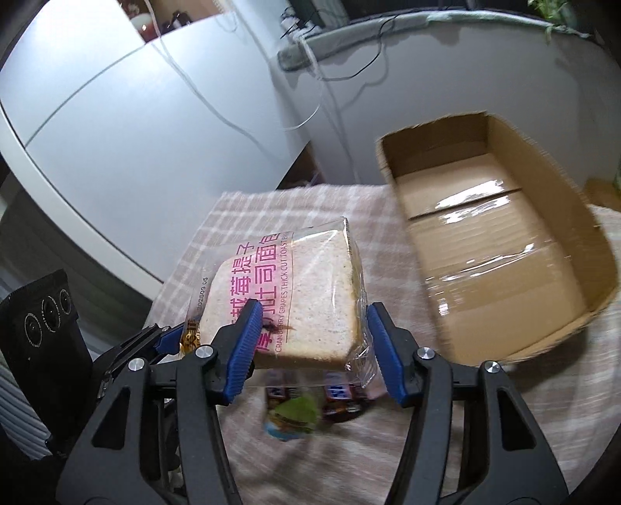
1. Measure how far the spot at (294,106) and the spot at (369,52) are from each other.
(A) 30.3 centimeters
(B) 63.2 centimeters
A
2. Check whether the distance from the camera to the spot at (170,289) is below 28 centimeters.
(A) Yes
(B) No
B
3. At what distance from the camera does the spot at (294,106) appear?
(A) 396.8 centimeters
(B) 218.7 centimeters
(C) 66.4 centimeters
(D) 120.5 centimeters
C
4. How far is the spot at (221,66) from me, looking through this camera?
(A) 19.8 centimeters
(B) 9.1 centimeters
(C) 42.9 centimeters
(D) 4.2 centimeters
C
